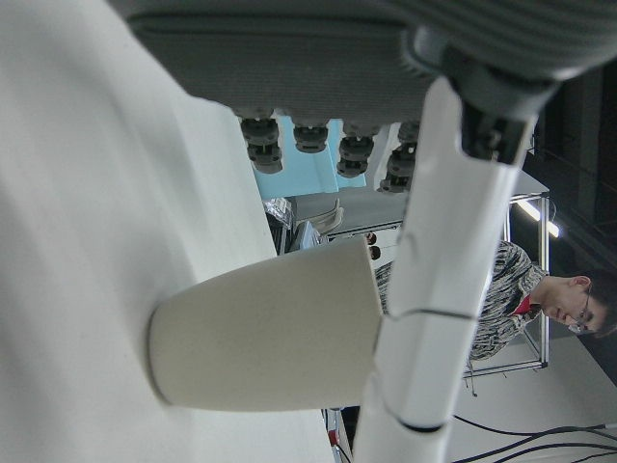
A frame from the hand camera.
<question>Find the distance between the surface at column 222, row 395 and the camera. Reply in plain English.</question>
<answer>Approximately 7.6 inches.</answer>
<question>ok so the surface at column 102, row 286 and the surface at column 460, row 122, which one is further away from the camera in this shot
Reply in plain English.</question>
<answer>The surface at column 102, row 286 is deeper.</answer>
<question>Work out how far the surface at column 94, row 398 is from the camera's viewpoint. Reply in plain English.</question>
<answer>It's about 6.3 inches away.</answer>
<question>Depth order question: does the surface at column 164, row 262 come after the surface at column 296, row 88 going away from the camera?</question>
<answer>yep</answer>
<question>What's the camera depth reading for the surface at column 409, row 275? Reply in plain English.</question>
<answer>3.4 inches or so.</answer>
<question>What's the spatial distance between the surface at column 296, row 88 and the surface at column 222, row 395? Reply in plain English.</question>
<answer>Somewhere around 5.9 inches.</answer>
